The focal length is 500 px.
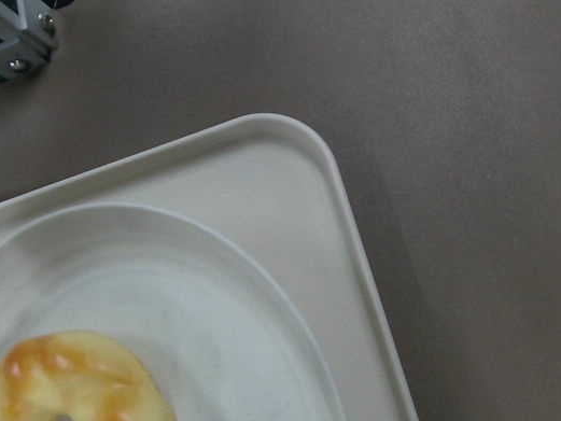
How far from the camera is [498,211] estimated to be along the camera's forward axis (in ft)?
0.666

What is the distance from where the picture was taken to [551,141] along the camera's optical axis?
0.204m

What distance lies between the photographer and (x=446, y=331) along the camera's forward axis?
19.9 centimetres

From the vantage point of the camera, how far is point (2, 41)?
0.767 feet

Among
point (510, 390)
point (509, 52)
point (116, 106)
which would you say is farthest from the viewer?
point (116, 106)

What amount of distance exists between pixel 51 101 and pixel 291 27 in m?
0.127

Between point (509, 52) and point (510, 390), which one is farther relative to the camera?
point (509, 52)

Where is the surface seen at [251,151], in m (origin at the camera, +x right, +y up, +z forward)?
(-0.013, 0.027, 0.226)

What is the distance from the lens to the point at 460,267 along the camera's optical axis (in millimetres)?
202

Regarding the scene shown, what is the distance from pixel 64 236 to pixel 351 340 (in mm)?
136

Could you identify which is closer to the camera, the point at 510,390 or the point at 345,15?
the point at 510,390

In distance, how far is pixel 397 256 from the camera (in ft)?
0.680

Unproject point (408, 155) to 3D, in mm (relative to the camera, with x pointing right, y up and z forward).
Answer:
(54, 23, 214)

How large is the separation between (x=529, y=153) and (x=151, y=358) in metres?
0.179

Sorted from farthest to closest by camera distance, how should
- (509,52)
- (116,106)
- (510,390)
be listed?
(116,106), (509,52), (510,390)

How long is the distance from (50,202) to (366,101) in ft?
0.513

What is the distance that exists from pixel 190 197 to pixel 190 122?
3.7cm

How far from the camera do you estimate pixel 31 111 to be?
25.3cm

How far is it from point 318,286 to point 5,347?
0.147 metres

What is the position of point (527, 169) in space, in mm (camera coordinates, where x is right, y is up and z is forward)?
(98, 16, 204)

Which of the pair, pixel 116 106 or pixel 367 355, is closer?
pixel 367 355

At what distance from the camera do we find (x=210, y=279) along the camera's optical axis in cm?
21.6

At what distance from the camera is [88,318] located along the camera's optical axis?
0.730 feet
